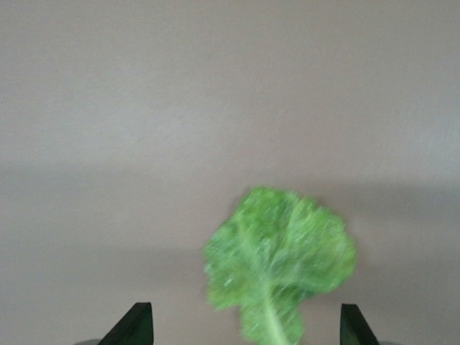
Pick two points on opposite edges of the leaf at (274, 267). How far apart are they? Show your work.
True size ≈ 14.2 cm
Edge pixels: (247, 339), (302, 197)
Size in pixels = √((302 − 247)² + (339 − 197)²) = 152 px
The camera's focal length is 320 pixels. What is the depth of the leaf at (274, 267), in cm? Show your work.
Depth = focal length × true size ÷ size in pixels = 320 × 14.2 ÷ 152 = 29.9 cm
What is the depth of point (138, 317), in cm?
13.6
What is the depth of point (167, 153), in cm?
27.9
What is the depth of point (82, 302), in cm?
29.9
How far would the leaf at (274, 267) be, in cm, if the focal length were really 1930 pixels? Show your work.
Depth = focal length × true size ÷ size in pixels = 1930 × 14.2 ÷ 152 = 180.3 cm
